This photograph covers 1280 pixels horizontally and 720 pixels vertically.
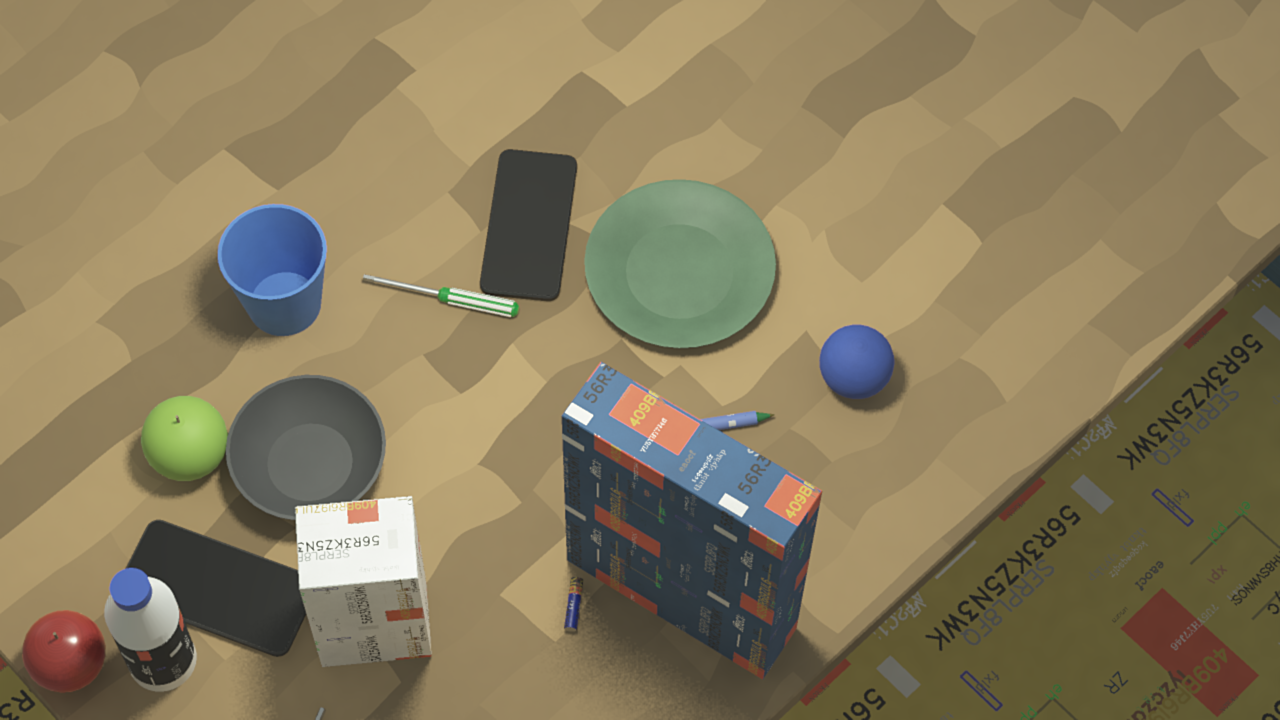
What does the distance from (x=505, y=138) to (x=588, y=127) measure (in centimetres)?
7.5

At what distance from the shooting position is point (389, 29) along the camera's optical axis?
7.758ft

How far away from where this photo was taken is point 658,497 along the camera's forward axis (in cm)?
190.3

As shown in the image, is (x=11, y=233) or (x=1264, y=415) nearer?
(x=11, y=233)

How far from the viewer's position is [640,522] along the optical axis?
6.452ft

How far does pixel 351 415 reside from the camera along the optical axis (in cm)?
217.5

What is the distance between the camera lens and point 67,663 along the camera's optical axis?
203.6 cm

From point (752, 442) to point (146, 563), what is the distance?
1.676 feet

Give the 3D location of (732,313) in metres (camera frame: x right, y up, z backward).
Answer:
(0.079, 0.040, -2.226)

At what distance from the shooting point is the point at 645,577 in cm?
205.9

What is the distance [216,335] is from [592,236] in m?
0.33

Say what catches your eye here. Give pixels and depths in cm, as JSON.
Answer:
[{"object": "bottle", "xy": [149, 631], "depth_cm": 197.8}, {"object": "plate", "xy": [680, 263], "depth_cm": 225.7}]

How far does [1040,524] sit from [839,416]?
0.86 m

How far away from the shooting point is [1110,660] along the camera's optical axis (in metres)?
2.93

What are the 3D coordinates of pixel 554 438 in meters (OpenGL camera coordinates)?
(-0.072, -0.066, -2.186)

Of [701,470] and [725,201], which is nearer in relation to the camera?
[701,470]

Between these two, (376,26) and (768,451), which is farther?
(376,26)

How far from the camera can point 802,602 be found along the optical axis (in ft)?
6.97
